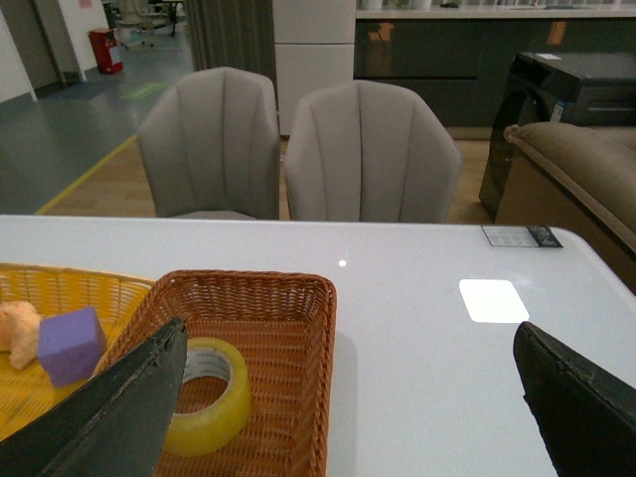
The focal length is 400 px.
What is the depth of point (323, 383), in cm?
40.0
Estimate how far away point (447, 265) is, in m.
0.717
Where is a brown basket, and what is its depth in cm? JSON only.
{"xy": [289, 288], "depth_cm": 54.3}
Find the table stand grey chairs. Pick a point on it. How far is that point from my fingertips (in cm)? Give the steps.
Where the fingertips would meet: pixel (349, 332), depth: about 10.0 cm
Table stand grey chairs: pixel (299, 149), depth: about 93.2 cm
Forward = object depth - fingertip depth = 93.2 - 10.0 = 83.2 cm
Right of the fingertips: about -5.2 cm
Down from the fingertips: about -24.3 cm
Straight-line distance = sqrt(forward^2 + right^2 + down^2) = sqrt(83.2^2 + (-5.2)^2 + (-24.3)^2) = 86.8 cm
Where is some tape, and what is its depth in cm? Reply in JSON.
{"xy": [207, 395], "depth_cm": 45.6}
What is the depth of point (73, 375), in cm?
46.2
